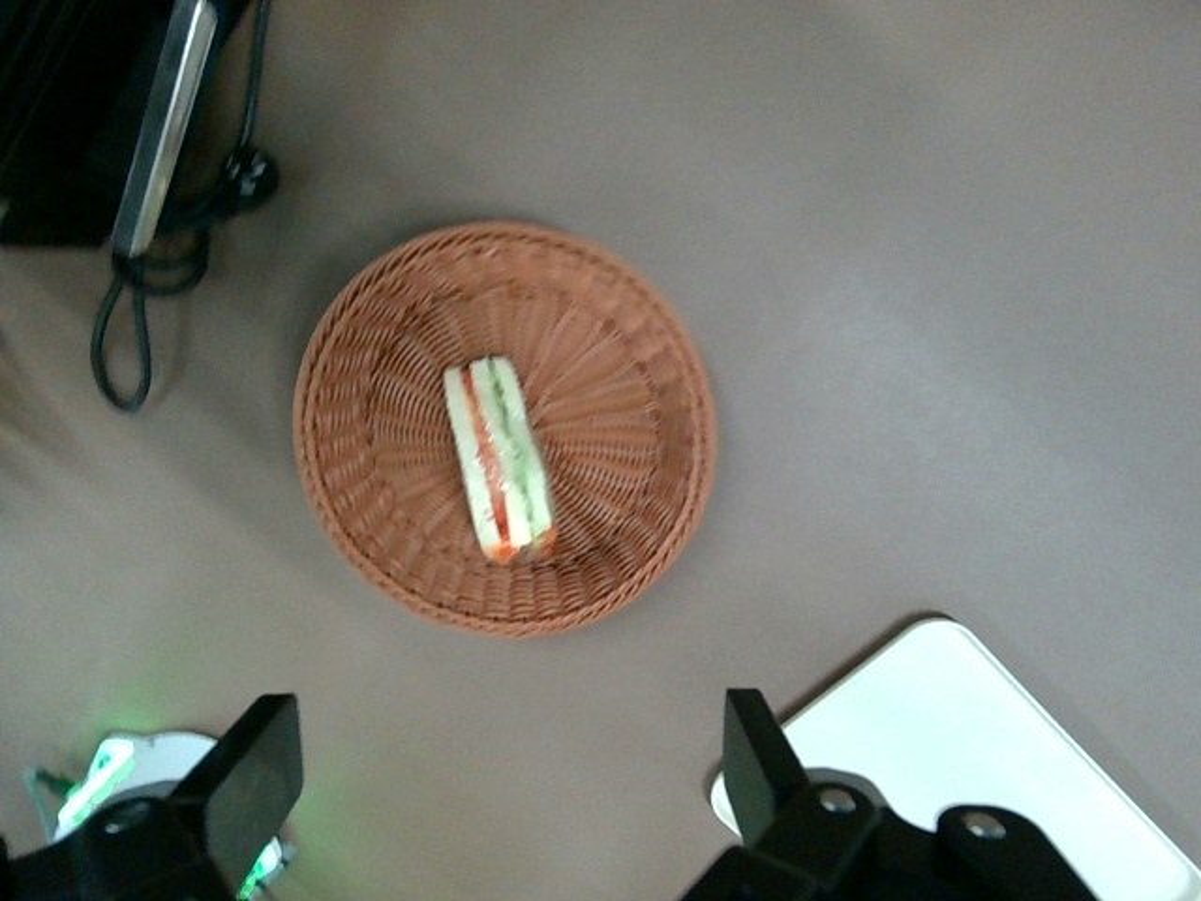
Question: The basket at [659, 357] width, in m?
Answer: Around 0.290 metres.

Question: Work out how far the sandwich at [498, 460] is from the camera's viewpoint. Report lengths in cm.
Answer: Around 47.1 centimetres.

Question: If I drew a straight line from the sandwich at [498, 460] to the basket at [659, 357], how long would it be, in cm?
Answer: Around 13.2 centimetres.

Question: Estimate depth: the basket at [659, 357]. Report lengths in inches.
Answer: Around 19.8 inches.

